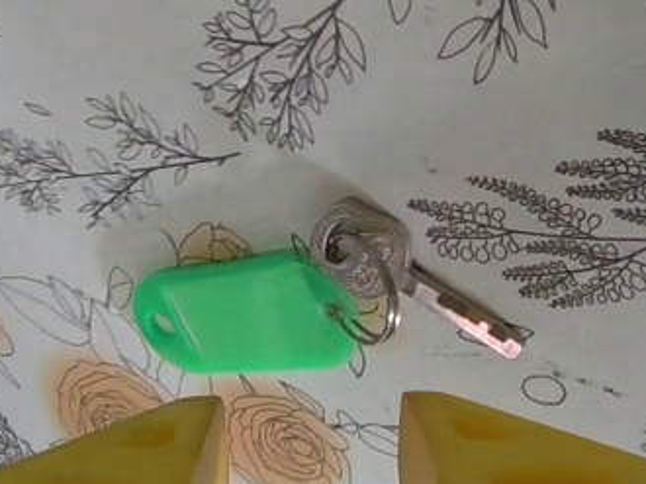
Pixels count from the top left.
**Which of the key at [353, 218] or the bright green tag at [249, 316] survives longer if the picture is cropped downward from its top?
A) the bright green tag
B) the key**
A

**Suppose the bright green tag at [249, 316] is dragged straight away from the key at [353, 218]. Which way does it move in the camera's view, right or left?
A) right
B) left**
B

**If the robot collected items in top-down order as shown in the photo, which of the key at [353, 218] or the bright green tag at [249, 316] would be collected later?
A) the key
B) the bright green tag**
B

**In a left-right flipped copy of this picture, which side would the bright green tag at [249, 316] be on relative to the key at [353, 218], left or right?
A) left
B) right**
B

